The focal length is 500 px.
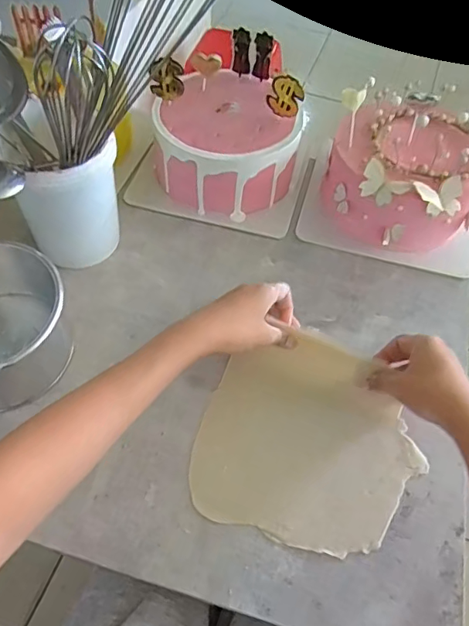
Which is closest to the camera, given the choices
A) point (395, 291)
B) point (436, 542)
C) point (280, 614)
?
point (280, 614)

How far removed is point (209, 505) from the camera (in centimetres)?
42.0

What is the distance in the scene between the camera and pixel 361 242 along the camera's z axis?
58.8 cm

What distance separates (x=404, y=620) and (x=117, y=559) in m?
0.229

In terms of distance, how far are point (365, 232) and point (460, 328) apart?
148 millimetres

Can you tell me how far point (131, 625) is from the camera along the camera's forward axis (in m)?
0.401

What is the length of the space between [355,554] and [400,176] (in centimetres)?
38.4

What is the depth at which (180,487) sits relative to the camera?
42.7 centimetres

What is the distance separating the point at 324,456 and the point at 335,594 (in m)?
0.111

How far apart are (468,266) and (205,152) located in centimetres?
33.1

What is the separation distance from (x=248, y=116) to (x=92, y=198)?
22.4cm

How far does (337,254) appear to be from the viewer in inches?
23.47

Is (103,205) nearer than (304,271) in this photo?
Yes

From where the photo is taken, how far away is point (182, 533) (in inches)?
15.97

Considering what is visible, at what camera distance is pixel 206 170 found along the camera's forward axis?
562 millimetres

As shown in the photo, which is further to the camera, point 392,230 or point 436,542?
point 392,230

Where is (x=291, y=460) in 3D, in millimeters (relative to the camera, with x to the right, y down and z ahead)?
(52, 135, 451)

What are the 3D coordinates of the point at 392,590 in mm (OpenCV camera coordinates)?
(125, 220, 392)

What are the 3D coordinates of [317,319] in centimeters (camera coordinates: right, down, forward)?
(8.9, 0.7, 53.8)

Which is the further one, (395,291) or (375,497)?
(395,291)

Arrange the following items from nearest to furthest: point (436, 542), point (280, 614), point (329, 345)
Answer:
point (280, 614), point (436, 542), point (329, 345)

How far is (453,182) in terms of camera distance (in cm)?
54.0

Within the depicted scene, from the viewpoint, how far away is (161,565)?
389 millimetres
